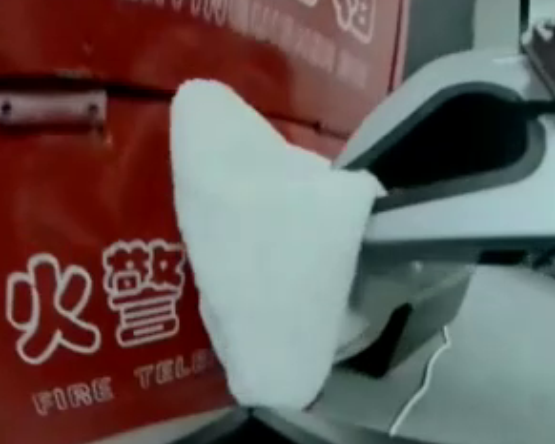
sensor-to-point at [119, 313] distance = 127 mm
the point at [382, 42] / the red fire extinguisher box at [92, 33] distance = 215 mm
the red fire extinguisher box at [92, 33] camera depth = 93 mm
camera depth of the point at [29, 324] = 96 mm
nearer item, the point at [134, 60] vs the point at [323, 60] = the point at [134, 60]
real distance the point at [105, 92] to the point at [29, 324] = 111 mm
the point at [105, 92] z-depth = 104 mm
the point at [382, 42] range from camera = 221 mm
